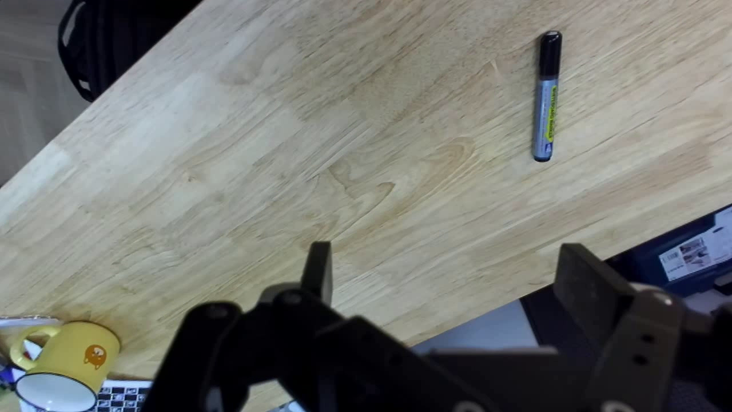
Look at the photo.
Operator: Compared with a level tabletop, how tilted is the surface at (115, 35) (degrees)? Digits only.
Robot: 19
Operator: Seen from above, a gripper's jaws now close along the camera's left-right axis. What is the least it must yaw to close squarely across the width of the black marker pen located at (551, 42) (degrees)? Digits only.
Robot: 7
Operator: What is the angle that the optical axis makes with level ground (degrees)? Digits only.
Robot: 54
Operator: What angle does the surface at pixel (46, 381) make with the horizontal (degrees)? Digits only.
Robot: 5
